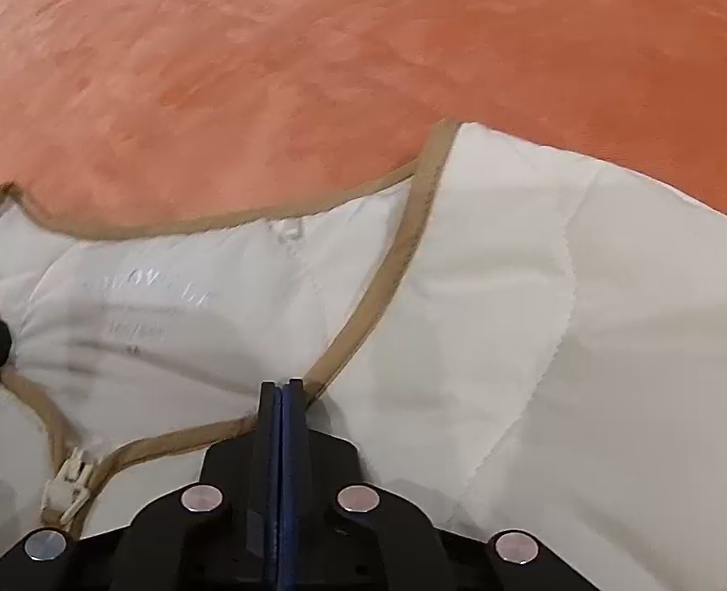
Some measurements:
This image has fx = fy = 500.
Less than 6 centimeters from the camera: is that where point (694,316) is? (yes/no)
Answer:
No.
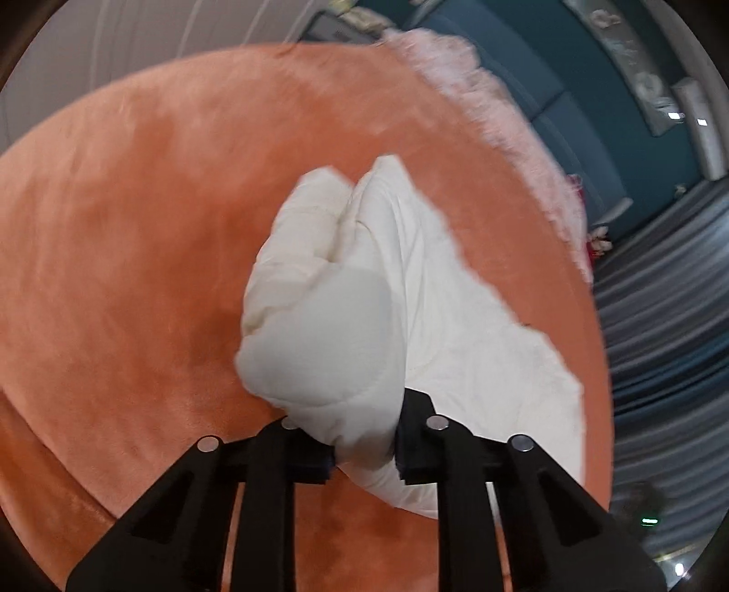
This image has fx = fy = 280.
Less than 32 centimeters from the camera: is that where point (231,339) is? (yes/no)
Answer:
Yes.
